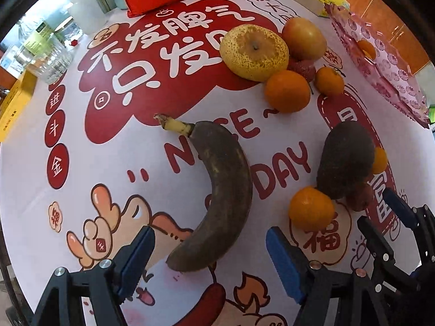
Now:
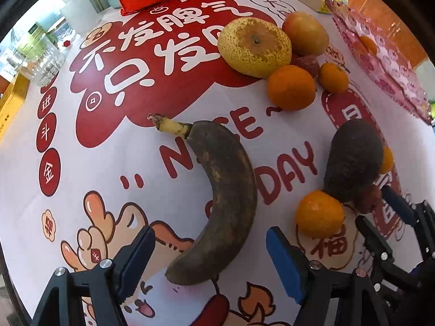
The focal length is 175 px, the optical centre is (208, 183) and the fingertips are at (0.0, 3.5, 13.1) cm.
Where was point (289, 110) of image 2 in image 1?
[285, 112]
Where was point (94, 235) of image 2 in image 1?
[100, 225]
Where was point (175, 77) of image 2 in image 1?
[179, 79]
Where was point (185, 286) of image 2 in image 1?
[184, 273]
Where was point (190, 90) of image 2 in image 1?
[193, 92]
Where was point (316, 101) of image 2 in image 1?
[311, 104]
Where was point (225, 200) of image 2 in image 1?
[223, 194]
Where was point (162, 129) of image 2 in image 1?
[166, 128]
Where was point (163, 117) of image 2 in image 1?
[168, 117]
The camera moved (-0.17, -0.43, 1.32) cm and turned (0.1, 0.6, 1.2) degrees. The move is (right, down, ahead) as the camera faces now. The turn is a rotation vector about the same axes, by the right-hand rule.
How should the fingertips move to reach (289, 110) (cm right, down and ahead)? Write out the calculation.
Same point in image 1: (285, 112)
Lens distortion: too large to triangulate
Estimated depth ~ 14.2 cm
Right of the camera ~ 7.6 cm
Down from the camera ~ -6.9 cm
From the fingertips = (right, down, depth) - fingertips = (7.6, -6.9, 14.2) - (0.0, 3.5, 13.1) = (7.6, -10.4, 1.1) cm
Would the fingertips close on that exact spot? no
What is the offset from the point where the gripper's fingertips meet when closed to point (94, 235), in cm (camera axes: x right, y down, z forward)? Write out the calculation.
Same point in image 1: (100, 225)
Lens distortion: too large to triangulate
Estimated depth ~ 14.4 cm
Right of the camera ~ -11.5 cm
Down from the camera ~ 5.2 cm
From the fingertips = (right, down, depth) - fingertips = (-11.5, 5.2, 14.4) - (0.0, 3.5, 13.1) = (-11.5, 1.7, 1.3) cm
Would the fingertips close on that exact spot? no
